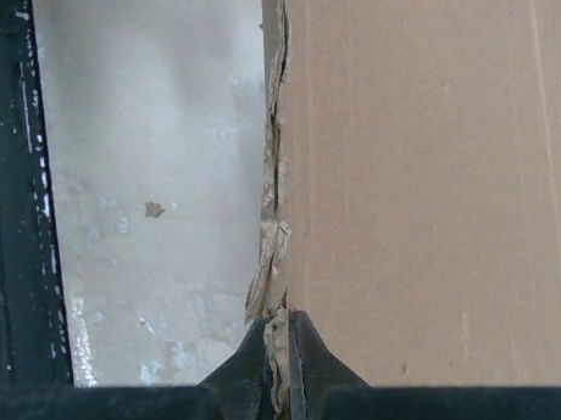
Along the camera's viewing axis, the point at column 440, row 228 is 184 millimetres out.
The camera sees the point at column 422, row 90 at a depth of 195 millimetres.
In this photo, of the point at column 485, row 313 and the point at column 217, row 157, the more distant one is the point at column 217, row 157.
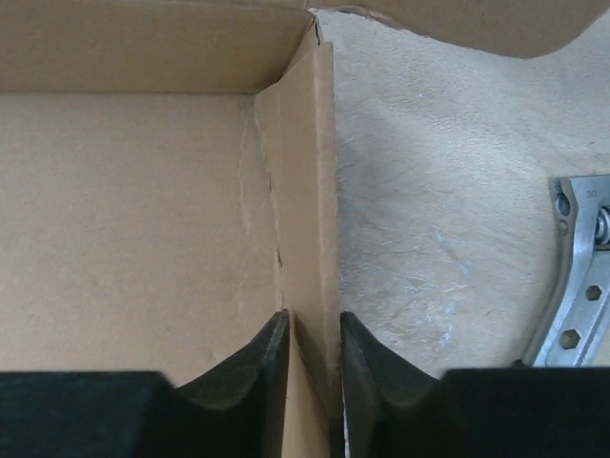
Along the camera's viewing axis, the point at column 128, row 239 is 164 millimetres out.
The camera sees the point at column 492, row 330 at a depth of 170 millimetres.
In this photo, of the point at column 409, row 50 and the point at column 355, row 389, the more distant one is the point at column 409, row 50.
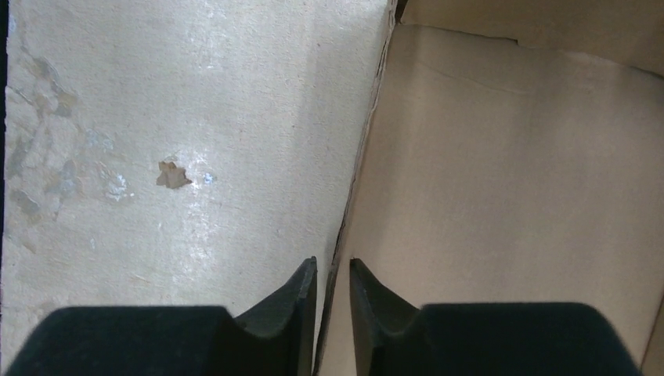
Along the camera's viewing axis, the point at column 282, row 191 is 168 millimetres out.
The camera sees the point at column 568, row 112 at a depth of 169 millimetres.
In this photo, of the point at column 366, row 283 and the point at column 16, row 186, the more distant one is the point at column 16, row 186.
